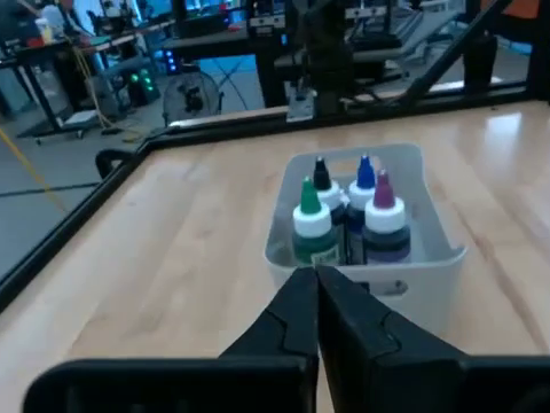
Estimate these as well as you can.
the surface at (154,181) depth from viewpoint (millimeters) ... 633
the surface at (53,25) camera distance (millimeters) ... 3551
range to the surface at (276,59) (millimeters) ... 1069
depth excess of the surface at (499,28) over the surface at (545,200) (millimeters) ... 280
